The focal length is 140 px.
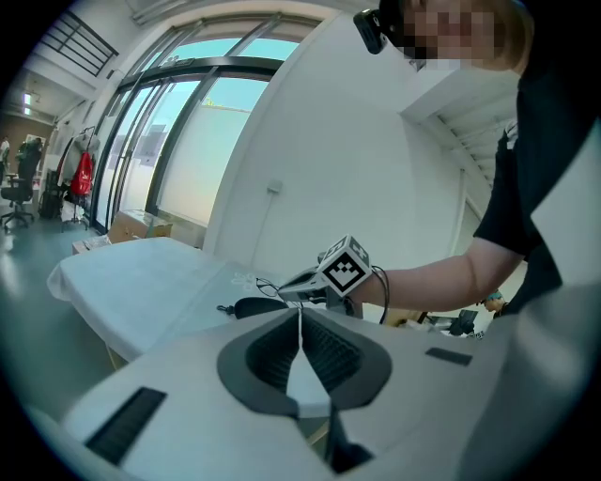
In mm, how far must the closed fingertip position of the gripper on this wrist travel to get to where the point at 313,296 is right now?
164

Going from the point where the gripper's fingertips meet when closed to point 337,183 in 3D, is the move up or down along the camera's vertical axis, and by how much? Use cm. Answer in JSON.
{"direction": "up", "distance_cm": 45.8}

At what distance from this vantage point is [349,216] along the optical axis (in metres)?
1.008

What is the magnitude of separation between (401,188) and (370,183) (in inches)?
12.34

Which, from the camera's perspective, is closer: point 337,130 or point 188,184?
point 337,130

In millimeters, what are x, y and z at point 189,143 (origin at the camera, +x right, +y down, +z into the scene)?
(-1200, -1035, 1109)

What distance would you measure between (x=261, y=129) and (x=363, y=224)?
1.056 m

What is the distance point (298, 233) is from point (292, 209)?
6.67 inches

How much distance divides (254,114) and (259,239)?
0.956 meters

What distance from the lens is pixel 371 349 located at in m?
0.050

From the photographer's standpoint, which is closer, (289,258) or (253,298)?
(253,298)

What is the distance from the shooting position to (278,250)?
3.288 ft

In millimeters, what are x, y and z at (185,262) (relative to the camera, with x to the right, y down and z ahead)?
(-502, 100, 512)

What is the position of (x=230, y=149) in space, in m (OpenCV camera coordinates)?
(-0.685, -0.873, 1.160)

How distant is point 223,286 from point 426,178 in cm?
175.4

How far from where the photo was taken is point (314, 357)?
0.082 meters

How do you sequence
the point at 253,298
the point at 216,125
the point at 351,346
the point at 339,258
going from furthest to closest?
1. the point at 216,125
2. the point at 253,298
3. the point at 339,258
4. the point at 351,346

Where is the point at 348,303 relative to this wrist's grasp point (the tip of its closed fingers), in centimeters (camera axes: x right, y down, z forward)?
(8.3, 7.0, 14.0)

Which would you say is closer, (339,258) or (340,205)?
(339,258)

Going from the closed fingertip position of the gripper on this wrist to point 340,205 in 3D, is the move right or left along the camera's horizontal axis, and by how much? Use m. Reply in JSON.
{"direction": "right", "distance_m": 0.276}

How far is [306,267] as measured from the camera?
3.389 feet

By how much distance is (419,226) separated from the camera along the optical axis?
3.537ft

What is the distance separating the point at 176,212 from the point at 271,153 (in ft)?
3.992

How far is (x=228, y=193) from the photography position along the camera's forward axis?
908 mm

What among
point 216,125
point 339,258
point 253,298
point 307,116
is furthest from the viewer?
point 216,125

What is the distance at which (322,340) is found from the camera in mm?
75

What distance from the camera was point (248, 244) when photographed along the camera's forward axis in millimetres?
980
